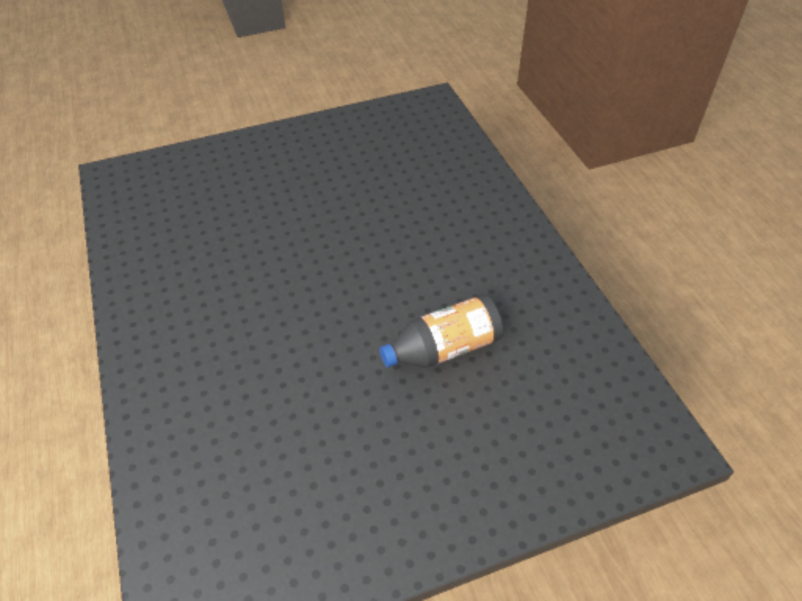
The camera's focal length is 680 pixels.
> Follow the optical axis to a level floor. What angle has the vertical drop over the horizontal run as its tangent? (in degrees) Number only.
50
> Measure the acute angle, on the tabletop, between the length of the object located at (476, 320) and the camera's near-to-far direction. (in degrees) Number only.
67
